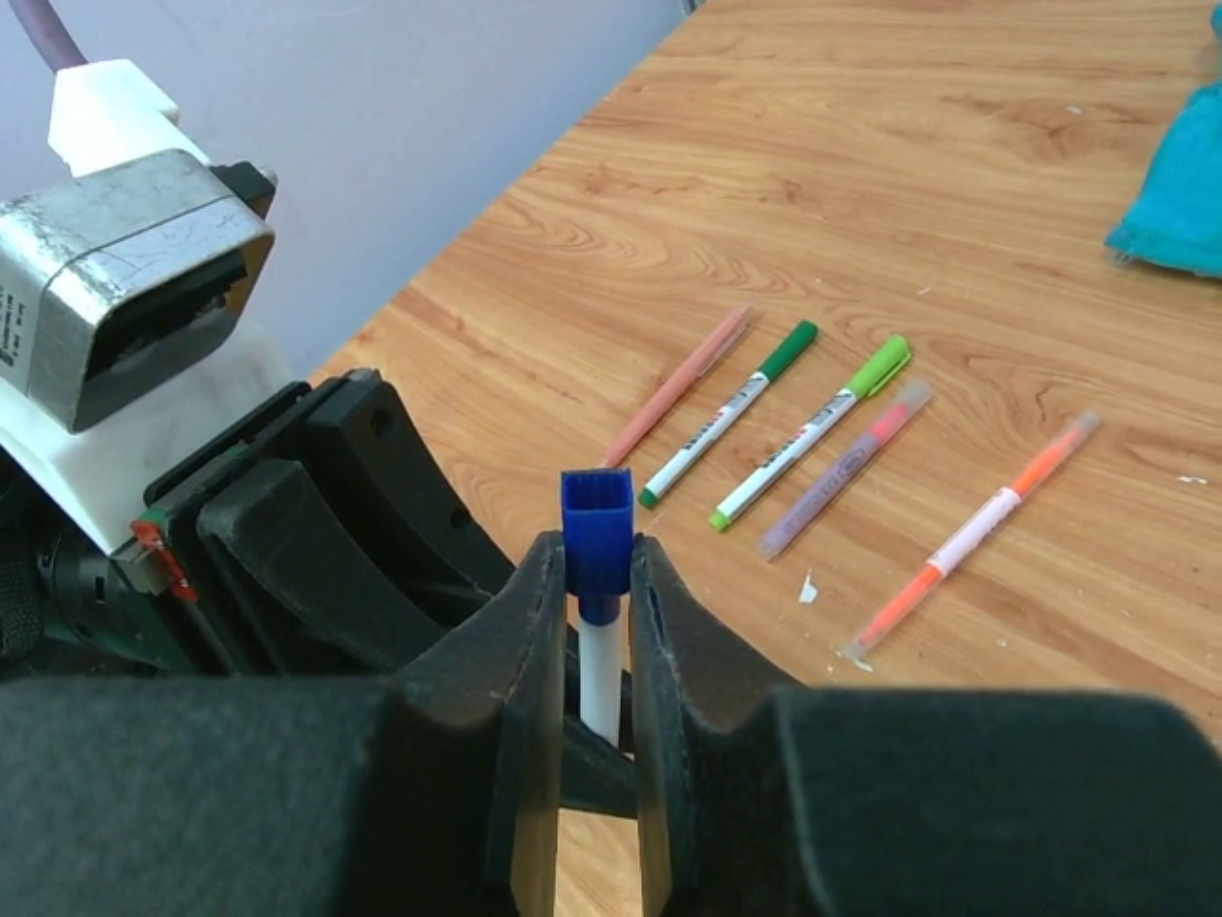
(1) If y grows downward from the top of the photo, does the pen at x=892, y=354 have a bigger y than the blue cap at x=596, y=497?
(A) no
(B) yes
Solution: (A)
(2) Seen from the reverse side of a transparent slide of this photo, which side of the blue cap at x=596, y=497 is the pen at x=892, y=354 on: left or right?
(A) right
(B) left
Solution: (B)
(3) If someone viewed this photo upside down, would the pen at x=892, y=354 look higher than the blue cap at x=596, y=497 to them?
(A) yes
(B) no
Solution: (B)
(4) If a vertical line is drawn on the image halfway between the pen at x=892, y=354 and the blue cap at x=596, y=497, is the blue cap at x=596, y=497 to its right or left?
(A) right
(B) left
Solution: (B)
